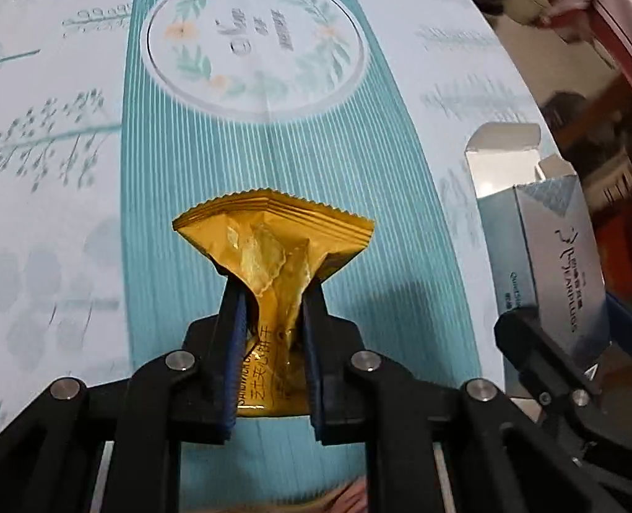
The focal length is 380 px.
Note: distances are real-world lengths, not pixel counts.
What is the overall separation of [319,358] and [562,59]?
248.0 centimetres

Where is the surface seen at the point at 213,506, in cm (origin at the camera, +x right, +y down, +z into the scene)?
(-5.7, 16.1, 19.6)

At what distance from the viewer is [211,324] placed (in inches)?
3.72

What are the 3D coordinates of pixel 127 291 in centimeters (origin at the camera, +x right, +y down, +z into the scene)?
(-11.5, 2.5, 21.6)

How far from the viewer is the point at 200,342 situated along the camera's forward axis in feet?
0.291

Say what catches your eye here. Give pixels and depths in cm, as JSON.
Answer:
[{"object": "crumpled golden-yellow foil snack wrapper", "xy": [275, 255], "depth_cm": 11.0}, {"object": "silver cardboard earplug box", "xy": [555, 267], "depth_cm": 15.0}, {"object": "worktop", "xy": [38, 118], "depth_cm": 22.3}]

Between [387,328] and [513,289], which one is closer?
[513,289]

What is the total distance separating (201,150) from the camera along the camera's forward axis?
0.826 ft

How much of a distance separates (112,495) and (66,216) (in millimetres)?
226

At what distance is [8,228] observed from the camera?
0.201 meters

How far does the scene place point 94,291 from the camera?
21.0 cm

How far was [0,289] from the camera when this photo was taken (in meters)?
0.190

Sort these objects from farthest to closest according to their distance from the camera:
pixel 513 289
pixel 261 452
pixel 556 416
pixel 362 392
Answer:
pixel 261 452 → pixel 513 289 → pixel 556 416 → pixel 362 392

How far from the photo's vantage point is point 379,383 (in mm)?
78

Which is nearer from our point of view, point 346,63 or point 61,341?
point 61,341

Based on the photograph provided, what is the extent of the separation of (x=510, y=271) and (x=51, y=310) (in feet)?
0.850

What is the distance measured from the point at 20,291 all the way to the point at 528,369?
0.931 feet

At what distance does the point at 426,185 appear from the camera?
292mm
